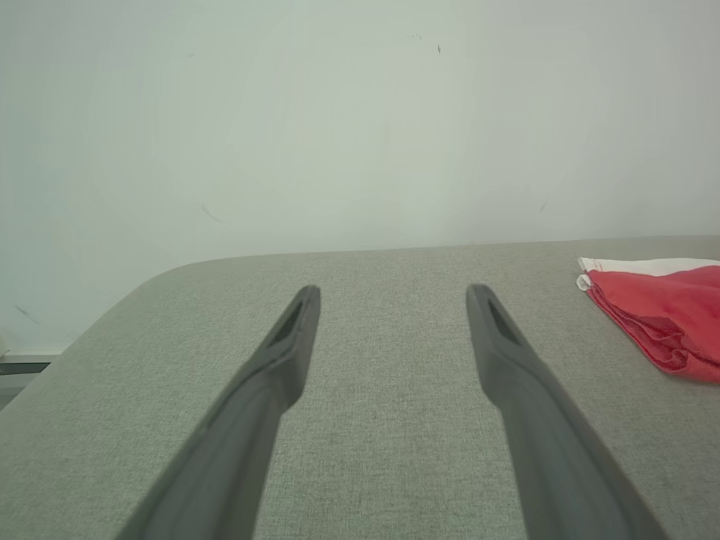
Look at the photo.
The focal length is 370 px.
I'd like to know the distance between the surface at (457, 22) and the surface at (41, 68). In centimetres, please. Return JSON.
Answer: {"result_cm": 63.3}
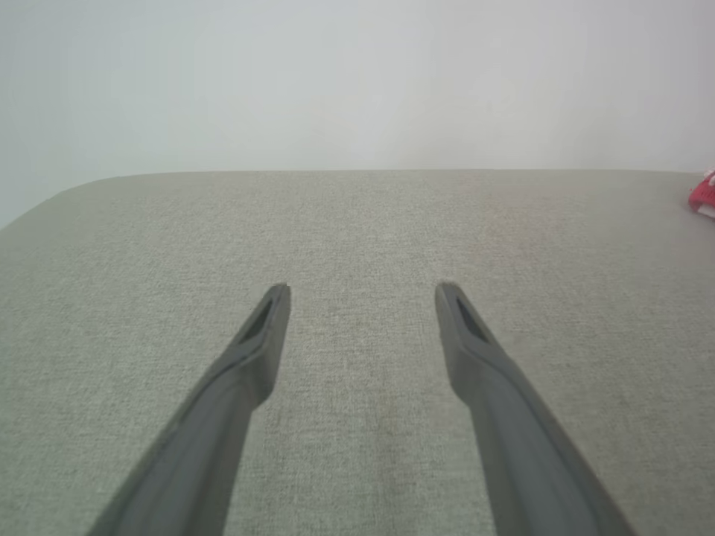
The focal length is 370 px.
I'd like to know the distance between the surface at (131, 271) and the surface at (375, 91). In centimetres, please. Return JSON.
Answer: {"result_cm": 44.5}
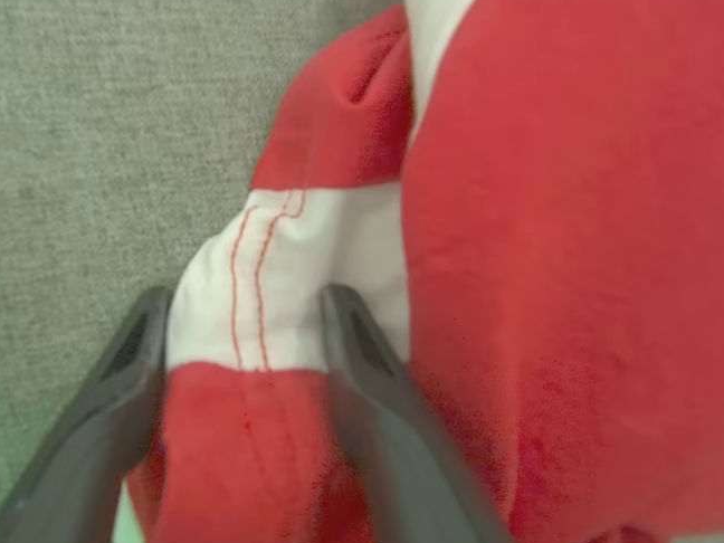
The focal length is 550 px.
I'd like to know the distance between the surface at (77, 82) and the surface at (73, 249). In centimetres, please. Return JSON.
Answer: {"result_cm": 3.4}
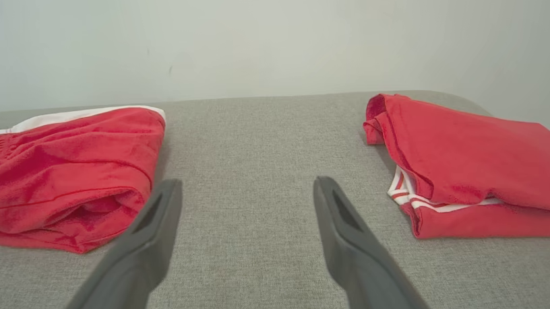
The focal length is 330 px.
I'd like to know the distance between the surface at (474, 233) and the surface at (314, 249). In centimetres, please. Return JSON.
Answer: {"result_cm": 12.0}
